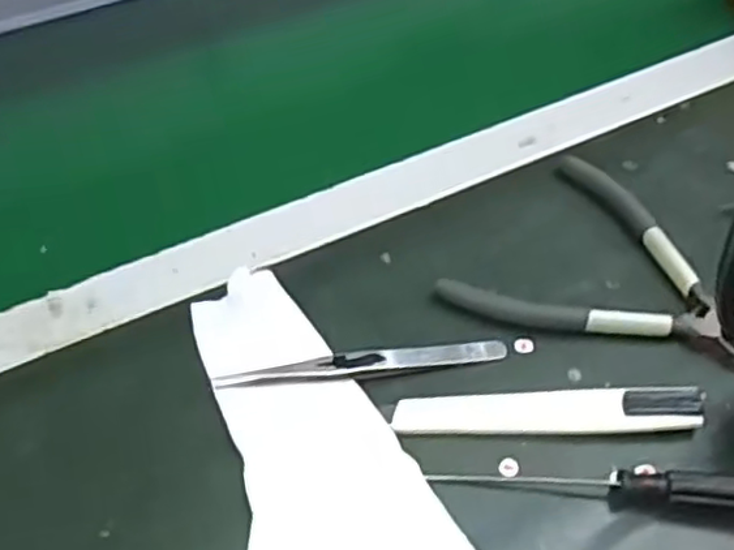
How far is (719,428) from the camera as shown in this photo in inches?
13.42

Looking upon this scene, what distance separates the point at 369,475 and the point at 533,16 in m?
0.805

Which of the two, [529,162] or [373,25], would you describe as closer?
[529,162]

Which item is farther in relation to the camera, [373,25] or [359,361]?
[373,25]

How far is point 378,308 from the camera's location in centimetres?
37.9

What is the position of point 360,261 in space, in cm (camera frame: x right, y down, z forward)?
(-0.3, -0.7, 39.9)

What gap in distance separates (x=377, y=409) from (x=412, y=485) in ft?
0.117

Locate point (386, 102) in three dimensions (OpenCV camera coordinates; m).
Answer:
(0.025, -0.221, 1.016)

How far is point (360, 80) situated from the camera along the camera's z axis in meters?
1.004

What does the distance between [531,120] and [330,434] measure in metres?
0.256

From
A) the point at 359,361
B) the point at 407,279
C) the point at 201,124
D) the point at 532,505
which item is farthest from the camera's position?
the point at 201,124

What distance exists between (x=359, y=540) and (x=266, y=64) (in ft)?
2.550

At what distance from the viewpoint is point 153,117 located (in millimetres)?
934

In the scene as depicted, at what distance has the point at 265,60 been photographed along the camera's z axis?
97.6 cm

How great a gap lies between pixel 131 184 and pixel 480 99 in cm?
45.0

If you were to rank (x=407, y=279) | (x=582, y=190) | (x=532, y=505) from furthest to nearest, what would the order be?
(x=582, y=190), (x=407, y=279), (x=532, y=505)

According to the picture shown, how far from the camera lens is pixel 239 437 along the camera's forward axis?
324mm

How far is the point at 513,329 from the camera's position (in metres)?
0.373

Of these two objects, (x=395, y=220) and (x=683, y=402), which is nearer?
(x=683, y=402)

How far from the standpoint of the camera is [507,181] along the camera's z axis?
17.37 inches

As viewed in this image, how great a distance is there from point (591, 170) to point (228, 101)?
63.1 cm

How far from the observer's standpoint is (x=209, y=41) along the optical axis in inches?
37.45

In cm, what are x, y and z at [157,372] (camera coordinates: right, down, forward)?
(-9.5, 4.4, 35.3)
